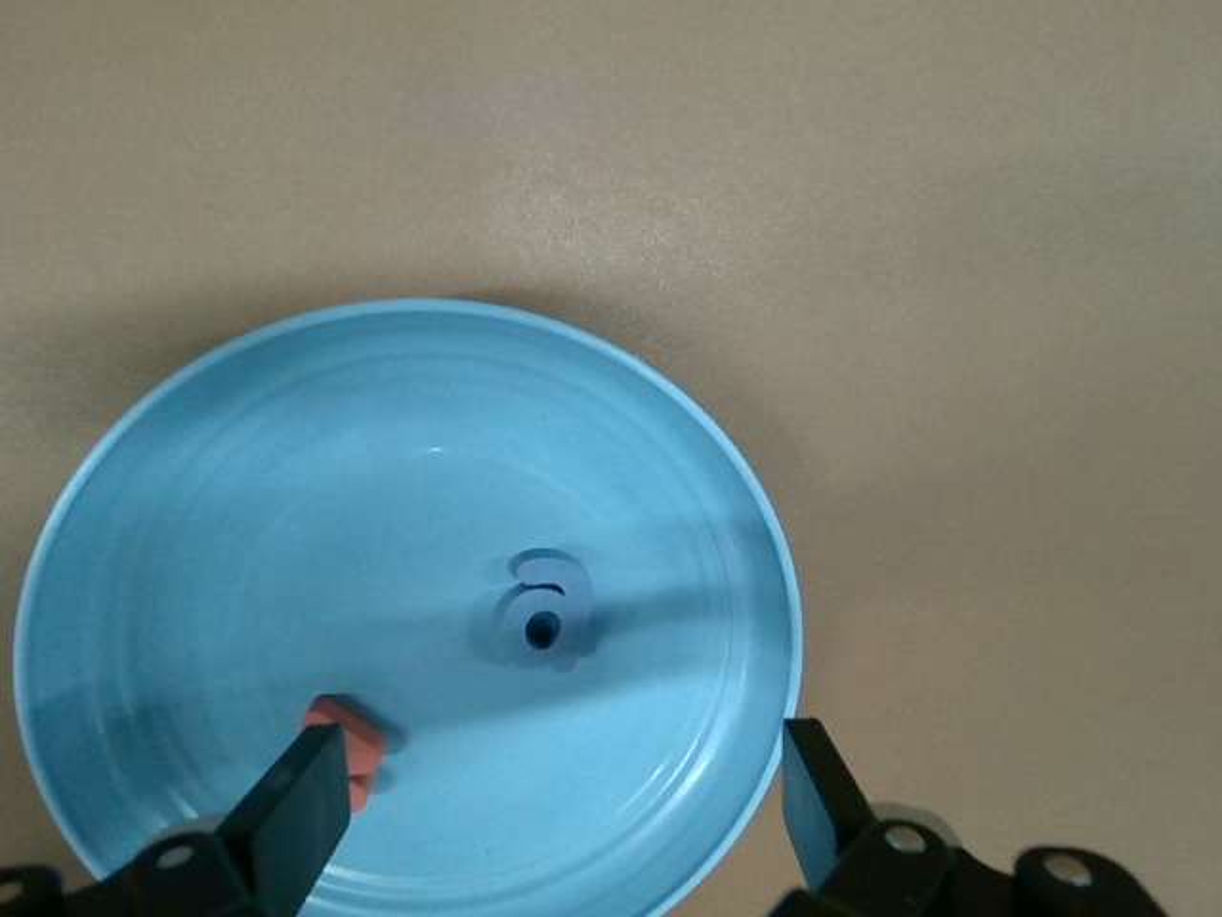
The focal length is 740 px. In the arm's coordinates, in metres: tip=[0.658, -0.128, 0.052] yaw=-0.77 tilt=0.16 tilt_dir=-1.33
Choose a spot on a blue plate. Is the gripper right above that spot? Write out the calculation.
Blue plate: at (447, 514)
Spot straight below the gripper: (553, 641)
Offset right in the picture ≈ -0.028 m
Offset up in the picture ≈ 0.036 m
Picture right, in the arm's axes = (cos(yaw), sin(yaw)) = (cos(-0.77), sin(-0.77)) = (0.718, -0.696)
Picture up, in the arm's axes = (-sin(yaw), cos(yaw)) = (0.696, 0.718)
Move = offset right × picture right + offset up × picture up = -0.028 × (0.718, -0.696) + 0.036 × (0.696, 0.718) = (0.005, 0.045) m
New position = tip + move = (0.658, -0.128) + (0.005, 0.045) = (0.663, -0.083) m
Length of the move = √(0.005² + 0.045²) = 0.045 m
Lined up (within 0.02 m)? 0.045 ≥ 0.02, so no
